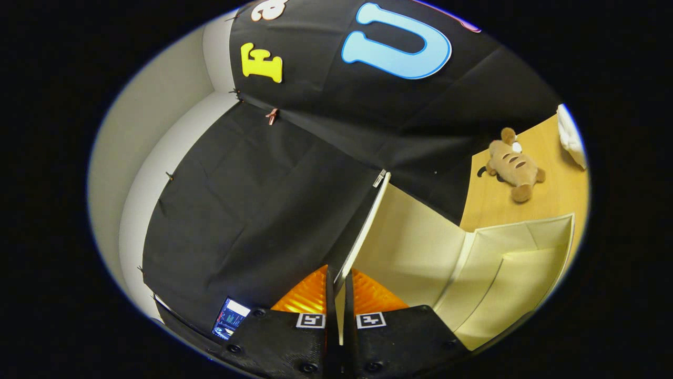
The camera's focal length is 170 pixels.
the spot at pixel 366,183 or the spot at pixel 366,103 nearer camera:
the spot at pixel 366,103
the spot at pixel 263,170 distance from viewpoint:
82.8 centimeters
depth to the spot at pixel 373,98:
57.8 centimeters
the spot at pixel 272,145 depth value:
88.1 centimeters
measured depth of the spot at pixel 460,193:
69.3 centimeters
